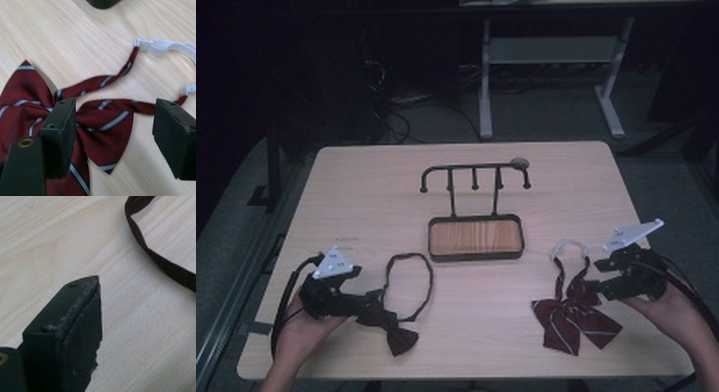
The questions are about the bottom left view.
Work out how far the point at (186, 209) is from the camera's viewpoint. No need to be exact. 18 cm.
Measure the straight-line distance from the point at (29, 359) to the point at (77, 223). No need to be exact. 13 cm.
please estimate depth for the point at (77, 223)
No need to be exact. 19 cm.
